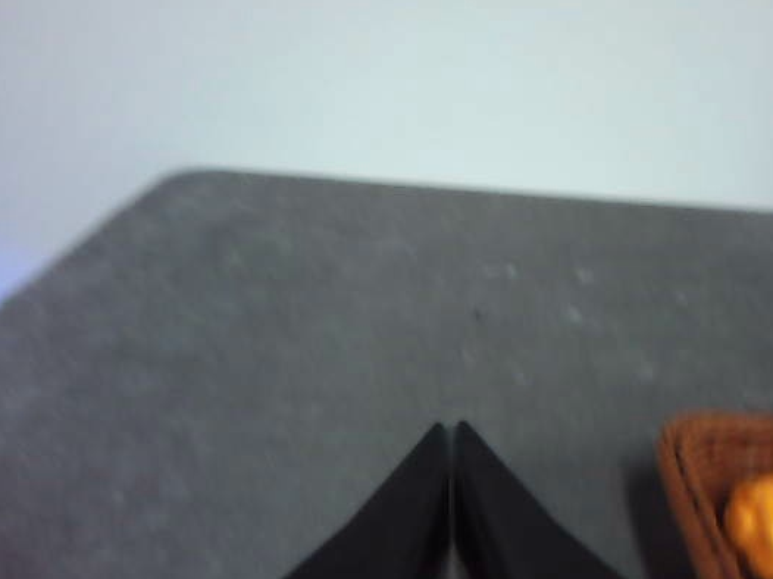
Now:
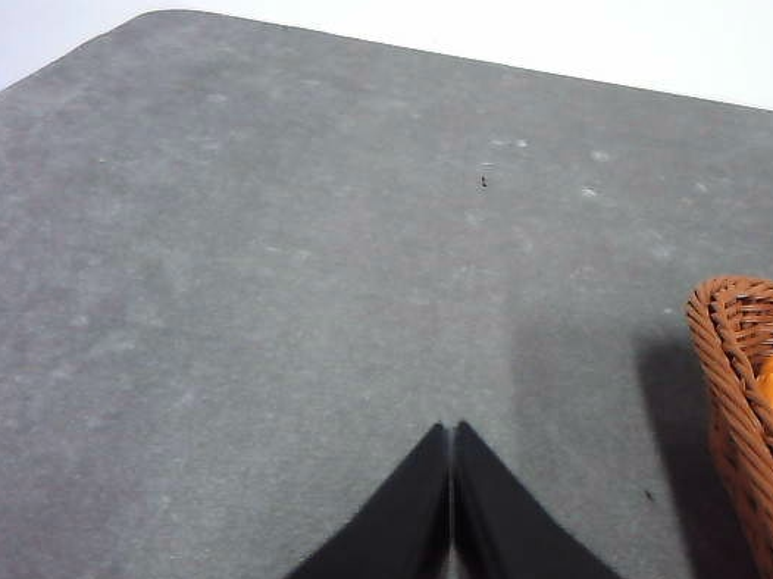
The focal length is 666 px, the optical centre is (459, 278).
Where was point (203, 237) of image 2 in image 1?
[224, 401]
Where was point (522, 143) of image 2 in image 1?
[512, 271]
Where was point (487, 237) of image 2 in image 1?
[481, 372]
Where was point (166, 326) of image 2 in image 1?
[194, 496]
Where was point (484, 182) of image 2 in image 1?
[477, 316]
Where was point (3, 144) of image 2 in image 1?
[44, 327]
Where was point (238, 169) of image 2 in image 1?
[253, 328]
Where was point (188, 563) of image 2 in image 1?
out of view
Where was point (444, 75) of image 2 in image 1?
[437, 209]
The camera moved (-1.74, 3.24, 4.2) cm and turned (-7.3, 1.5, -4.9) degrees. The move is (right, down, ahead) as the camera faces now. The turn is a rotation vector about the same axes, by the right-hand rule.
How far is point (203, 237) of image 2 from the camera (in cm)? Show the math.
In image 1: (224, 401)
Lens distortion: small
Without the rotation = (224, 401) rotated by (7.3, -1.5, 4.9) degrees = (201, 295)
Parallax in y = 295 − 237 = 58 px
Pixels from centre = 295 − 278 = 17 px
Depth = (focal length × move down − pixels from centre × move ahead) ÷ parallax = (666 × 3.24 − 17 × 4.2) ÷ 58 = (2157.84 − 71.4) ÷ 58 = 2086.44 ÷ 58 = 36.0 cm
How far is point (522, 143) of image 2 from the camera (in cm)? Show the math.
In image 1: (512, 271)
Lens distortion: small
Without the rotation = (512, 271) rotated by (7.3, -1.5, 4.9) degrees = (499, 190)
Parallax in y = 190 − 143 = 47 px
Pixels from centre = 190 − 278 = -88 px
Depth = (focal length × move down − pixels from centre × move ahead) ÷ parallax = (666 × 3.24 − (-88) × 4.2) ÷ 47 = (2157.84 − (-369.6)) ÷ 47 = 2527.44 ÷ 47 = 53.8 cm
